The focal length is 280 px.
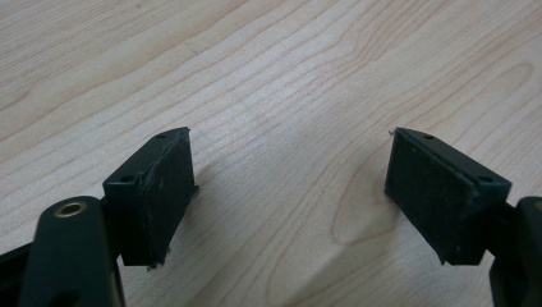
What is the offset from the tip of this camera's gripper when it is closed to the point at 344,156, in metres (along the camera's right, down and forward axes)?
(0.023, -0.005, 0.012)

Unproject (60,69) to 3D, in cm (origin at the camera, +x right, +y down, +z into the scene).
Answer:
(-10.5, -4.2, 13.7)

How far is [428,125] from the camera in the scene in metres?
0.129

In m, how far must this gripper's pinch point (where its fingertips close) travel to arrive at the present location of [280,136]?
0.021

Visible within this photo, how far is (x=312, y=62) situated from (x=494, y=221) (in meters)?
0.100

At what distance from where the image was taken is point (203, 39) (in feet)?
0.473

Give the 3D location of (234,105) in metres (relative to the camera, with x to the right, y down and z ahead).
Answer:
(-0.017, -0.023, 0.132)

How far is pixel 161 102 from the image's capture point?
5.17 inches

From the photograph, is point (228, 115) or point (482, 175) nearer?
point (482, 175)

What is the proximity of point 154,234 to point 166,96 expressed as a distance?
79 mm

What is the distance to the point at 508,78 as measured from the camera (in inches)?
5.35

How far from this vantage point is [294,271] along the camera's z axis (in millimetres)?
109

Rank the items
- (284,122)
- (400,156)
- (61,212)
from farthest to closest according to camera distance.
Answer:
(284,122) > (400,156) > (61,212)

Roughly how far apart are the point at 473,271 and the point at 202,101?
0.137 meters

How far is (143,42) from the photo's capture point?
0.469 feet

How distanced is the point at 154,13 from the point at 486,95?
175mm

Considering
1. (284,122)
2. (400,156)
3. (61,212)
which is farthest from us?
(284,122)

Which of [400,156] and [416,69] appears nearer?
[400,156]

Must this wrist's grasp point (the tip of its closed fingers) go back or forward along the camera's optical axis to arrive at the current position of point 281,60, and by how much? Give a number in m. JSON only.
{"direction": "forward", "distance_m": 0.026}

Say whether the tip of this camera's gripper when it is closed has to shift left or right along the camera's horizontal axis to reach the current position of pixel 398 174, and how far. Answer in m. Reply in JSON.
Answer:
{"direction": "right", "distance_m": 0.034}

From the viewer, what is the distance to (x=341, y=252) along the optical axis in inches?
4.38

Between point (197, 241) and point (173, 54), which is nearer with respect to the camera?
point (197, 241)

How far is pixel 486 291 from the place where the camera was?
0.108m

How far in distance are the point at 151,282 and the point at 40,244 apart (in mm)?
61

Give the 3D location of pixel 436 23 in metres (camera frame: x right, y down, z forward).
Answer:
(0.091, -0.070, 0.149)

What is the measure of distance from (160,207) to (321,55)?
0.105m

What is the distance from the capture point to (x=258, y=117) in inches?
5.11
